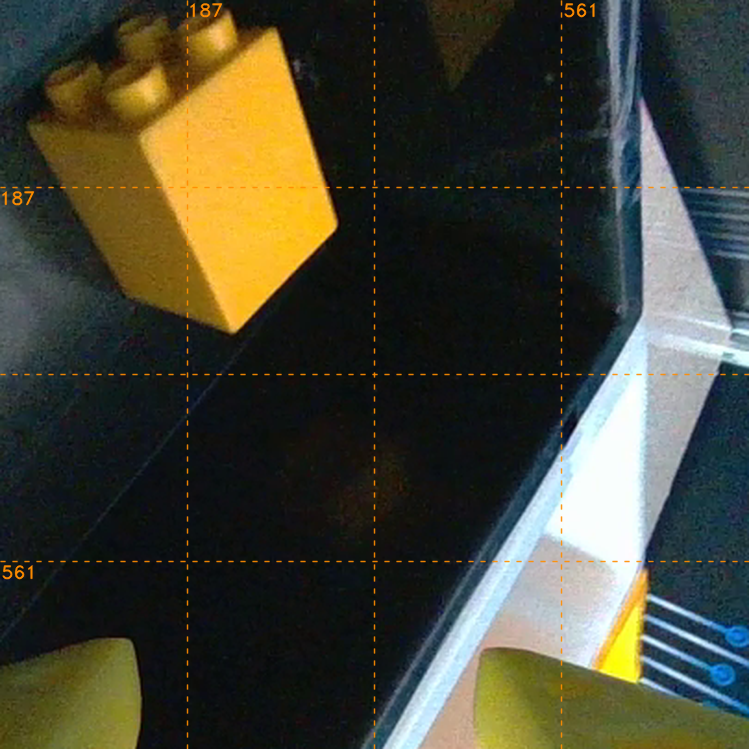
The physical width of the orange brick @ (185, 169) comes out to 4.3 cm.
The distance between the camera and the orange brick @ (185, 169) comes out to 10.9 cm.
